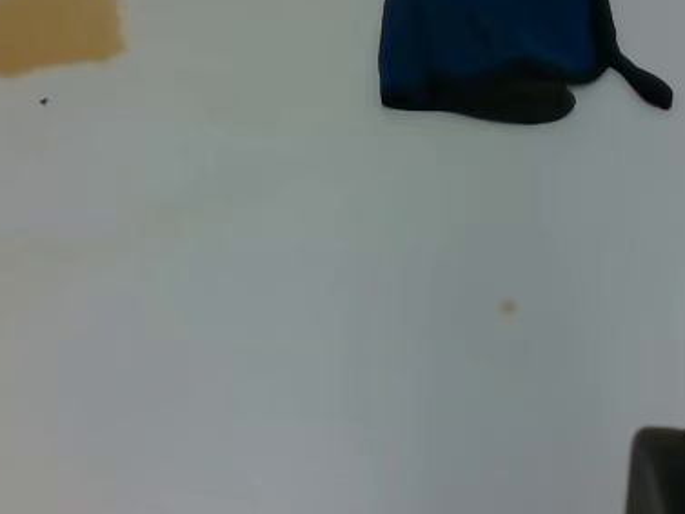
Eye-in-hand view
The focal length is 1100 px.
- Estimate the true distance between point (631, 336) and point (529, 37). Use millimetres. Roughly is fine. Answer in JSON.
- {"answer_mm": 174}
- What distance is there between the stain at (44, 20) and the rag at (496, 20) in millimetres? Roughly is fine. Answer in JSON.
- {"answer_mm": 249}
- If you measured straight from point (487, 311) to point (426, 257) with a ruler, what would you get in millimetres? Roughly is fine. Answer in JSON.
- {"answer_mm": 40}
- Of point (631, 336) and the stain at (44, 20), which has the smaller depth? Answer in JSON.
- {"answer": "point (631, 336)"}
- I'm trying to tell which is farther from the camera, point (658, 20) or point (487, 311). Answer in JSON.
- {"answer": "point (658, 20)"}
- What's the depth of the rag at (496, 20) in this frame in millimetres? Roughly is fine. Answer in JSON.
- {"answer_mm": 590}
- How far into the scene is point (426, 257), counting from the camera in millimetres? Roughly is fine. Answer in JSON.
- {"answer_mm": 532}
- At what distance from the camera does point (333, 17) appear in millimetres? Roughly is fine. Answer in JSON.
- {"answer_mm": 606}
